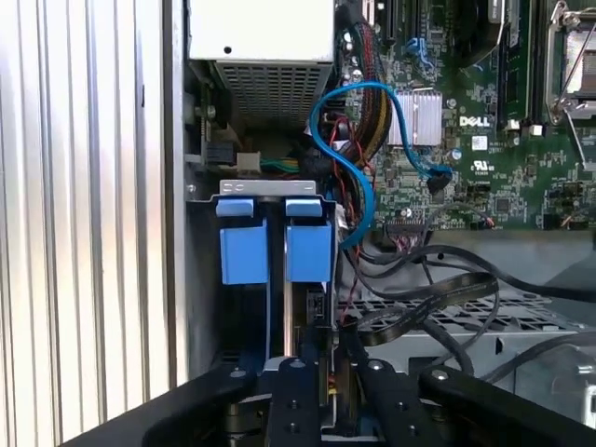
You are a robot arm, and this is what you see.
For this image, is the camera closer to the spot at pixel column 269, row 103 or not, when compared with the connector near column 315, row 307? no
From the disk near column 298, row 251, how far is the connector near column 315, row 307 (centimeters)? About 3.0 cm, straight-line.
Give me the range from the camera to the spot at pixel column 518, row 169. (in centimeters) About 31.6 cm from the camera.
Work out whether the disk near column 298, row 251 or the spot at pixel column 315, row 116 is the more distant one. That's the spot at pixel column 315, row 116.
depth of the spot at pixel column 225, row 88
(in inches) The depth is 7.6 in.
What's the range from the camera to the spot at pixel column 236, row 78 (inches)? I'd say 7.0 in.
